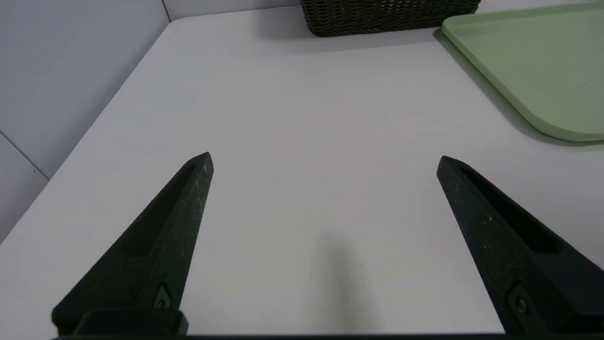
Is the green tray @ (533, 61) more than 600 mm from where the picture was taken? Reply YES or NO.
NO

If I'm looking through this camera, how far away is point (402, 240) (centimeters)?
19.7

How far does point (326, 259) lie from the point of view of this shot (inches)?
7.6

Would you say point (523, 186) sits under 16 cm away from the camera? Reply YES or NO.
NO

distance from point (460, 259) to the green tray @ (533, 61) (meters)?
0.285

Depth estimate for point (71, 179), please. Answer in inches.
10.6

